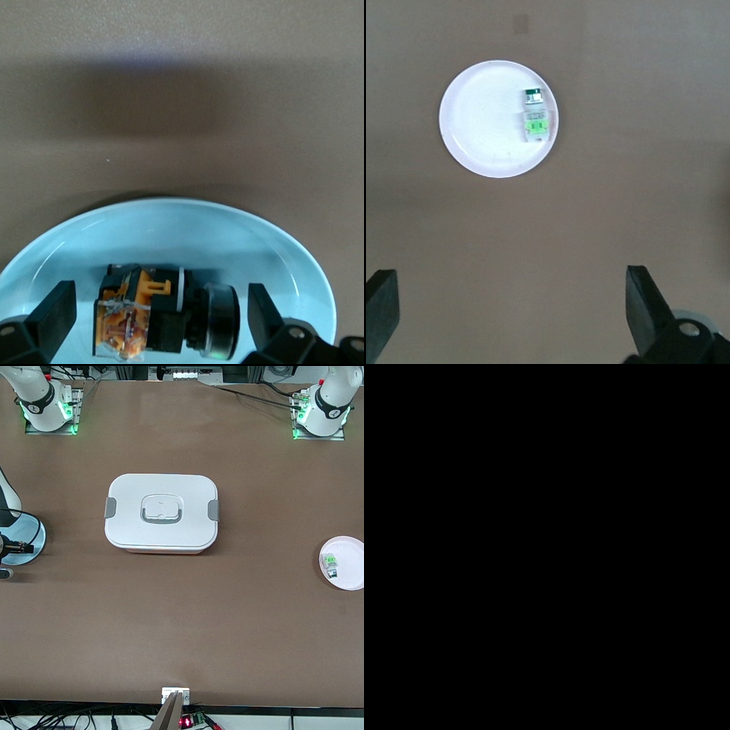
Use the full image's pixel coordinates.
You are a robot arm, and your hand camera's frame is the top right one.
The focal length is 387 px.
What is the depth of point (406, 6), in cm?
58.6
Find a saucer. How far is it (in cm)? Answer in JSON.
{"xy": [479, 126], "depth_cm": 61.3}
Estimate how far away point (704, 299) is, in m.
0.668
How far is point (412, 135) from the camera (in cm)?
61.3
